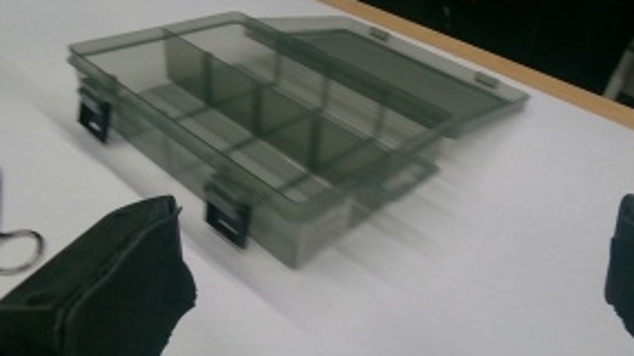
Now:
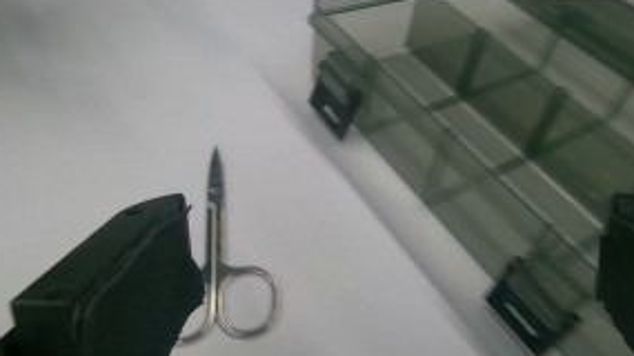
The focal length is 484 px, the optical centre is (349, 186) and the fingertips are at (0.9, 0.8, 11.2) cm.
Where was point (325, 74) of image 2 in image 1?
[83, 95]
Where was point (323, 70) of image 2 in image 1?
[83, 95]
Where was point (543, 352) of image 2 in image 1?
[244, 243]
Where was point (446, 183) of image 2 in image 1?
[187, 161]
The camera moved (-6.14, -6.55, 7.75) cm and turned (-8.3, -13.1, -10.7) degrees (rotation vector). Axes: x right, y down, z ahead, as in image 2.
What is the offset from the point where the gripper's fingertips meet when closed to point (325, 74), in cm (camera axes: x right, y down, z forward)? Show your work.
Same point in image 1: (83, 95)
Lens distortion: small
With the camera's turn undone = (83, 95) rotated by (8.3, 13.1, 10.7) degrees = (231, -5)
Shift in x = 231 - 325 = -94 px
Pixels from centre = 231 - 349 = -118 px
Depth = (focal length × move right - pixels from centre × move ahead) / shift = (484 × (-6.14) - (-118) × 7.75) / (-94) = (-2971.76 - (-914.5)) / (-94) = -2057.26 / (-94) = 21.9 cm
Right of the camera = (x - centre x) × depth / focal length = (325 - 349) × 21.9 / 484 = -1.1 cm
Down from the camera = (y - centre y) × depth / focal length = (74 - 186) × 21.9 / 484 = -5.1 cm
From the fingertips = (right, down, depth) - fingertips = (-1.1, -5.1, 21.9) - (0.9, 0.8, 11.2) = (-2.0, -5.9, 10.7) cm
Would closing now pinch that exact spot? no
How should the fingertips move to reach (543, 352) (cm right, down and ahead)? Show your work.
Same point in image 1: (244, 243)
Lens distortion: small
With the camera's turn undone = (244, 243) rotated by (8.3, 13.1, 10.7) degrees = (354, 163)
Shift in x = 354 - 543 = -189 px
Pixels from centre = 354 - 349 = 5 px
Depth = (focal length × move right - pixels from centre × move ahead) / shift = (484 × (-6.14) - 5 × 7.75) / (-189) = (-2971.76 - 38.75) / (-189) = -3010.51 / (-189) = 15.9 cm
Right of the camera = (x - centre x) × depth / focal length = (543 - 349) × 15.9 / 484 = 6.4 cm
Down from the camera = (y - centre y) × depth / focal length = (352 - 186) × 15.9 / 484 = 5.5 cm
From the fingertips = (right, down, depth) - fingertips = (6.4, 5.5, 15.9) - (0.9, 0.8, 11.2) = (5.5, 4.7, 4.7) cm
Would closing now pinch that exact spot? no
